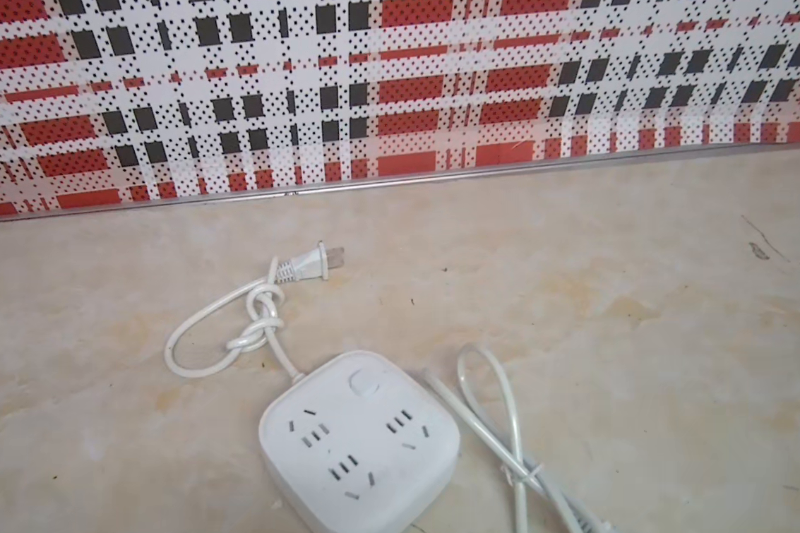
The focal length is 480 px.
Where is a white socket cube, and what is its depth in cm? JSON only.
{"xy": [356, 450], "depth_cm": 26.6}
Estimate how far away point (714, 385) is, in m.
0.32
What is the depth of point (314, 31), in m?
0.45
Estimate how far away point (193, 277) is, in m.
0.42
